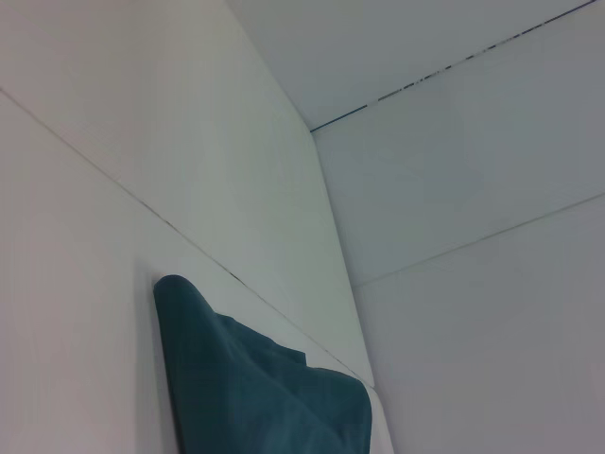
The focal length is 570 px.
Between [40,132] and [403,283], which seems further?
[403,283]

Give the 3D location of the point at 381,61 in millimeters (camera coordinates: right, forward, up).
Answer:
(163, 1111, 325)

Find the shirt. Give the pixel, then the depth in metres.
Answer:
(256,388), 0.402 metres

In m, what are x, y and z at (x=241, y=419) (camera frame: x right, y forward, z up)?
(-0.036, 0.374, -0.122)

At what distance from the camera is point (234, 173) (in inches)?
26.83

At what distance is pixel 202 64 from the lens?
72.5cm

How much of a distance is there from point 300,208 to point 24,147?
1.932ft

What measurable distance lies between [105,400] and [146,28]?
1.340 feet

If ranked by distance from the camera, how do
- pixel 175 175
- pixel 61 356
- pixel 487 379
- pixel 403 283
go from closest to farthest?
pixel 61 356 → pixel 175 175 → pixel 487 379 → pixel 403 283

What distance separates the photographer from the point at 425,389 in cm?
91.6

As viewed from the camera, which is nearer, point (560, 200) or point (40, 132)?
point (40, 132)

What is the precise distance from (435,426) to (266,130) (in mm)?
523

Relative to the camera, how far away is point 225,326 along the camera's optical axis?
0.48 m

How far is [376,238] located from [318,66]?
1.130 feet

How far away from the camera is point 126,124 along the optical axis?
1.565ft

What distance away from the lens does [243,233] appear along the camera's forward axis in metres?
0.64

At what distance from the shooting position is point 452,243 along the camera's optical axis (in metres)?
1.00

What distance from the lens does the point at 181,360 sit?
39.0 centimetres
